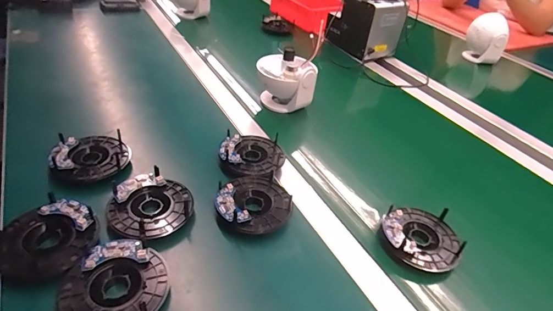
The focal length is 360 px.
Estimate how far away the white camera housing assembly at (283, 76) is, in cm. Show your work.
Endpoints: (287, 46), (287, 113)
Actual size ≈ 13.0 cm
Size in pixels = 113 − 46 = 67 px
Depth = focal length × actual size ÷ size in pixels = 360 × 13.0 ÷ 67 = 69.9 cm
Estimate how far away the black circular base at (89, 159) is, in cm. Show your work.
Endpoints: (47, 159), (131, 154)
Actual size ≈ 12.0 cm
Size in pixels = √((131 − 47)² + (159 − 154)²) = 84 px
Depth = focal length × actual size ÷ size in pixels = 360 × 12.0 ÷ 84 = 51.4 cm
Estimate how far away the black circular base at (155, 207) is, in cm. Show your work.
Endpoints: (106, 204), (193, 204)
Actual size ≈ 10.9 cm
Size in pixels = 193 − 106 = 87 px
Depth = focal length × actual size ÷ size in pixels = 360 × 10.9 ÷ 87 = 45.1 cm
